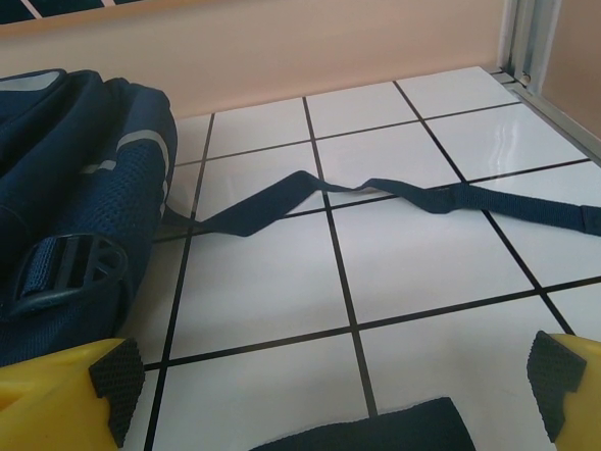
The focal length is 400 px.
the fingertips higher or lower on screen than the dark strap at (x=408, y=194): lower
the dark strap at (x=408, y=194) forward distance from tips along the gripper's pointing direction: 7.4 inches
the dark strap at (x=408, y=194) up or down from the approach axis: down
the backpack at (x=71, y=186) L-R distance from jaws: 5.2 inches left
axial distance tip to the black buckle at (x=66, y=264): 2.2 inches
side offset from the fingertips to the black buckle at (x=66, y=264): 3.9 inches left
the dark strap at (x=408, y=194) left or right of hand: right
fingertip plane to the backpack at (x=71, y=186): 4.7 inches
